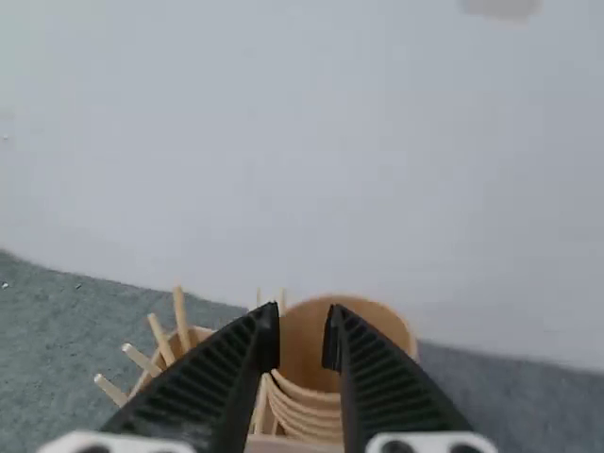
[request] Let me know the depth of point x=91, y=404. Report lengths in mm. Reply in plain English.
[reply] Measured from the camera, point x=91, y=404 is 415 mm away.
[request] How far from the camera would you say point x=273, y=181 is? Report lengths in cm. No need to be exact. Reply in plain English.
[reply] Point x=273, y=181 sits 48 cm from the camera.
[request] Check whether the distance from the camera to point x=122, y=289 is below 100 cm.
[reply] yes
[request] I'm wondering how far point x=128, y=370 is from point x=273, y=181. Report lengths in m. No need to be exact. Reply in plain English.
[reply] Measured point to point, point x=273, y=181 and point x=128, y=370 are 0.26 m apart.
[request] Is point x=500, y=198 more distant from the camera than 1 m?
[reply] no
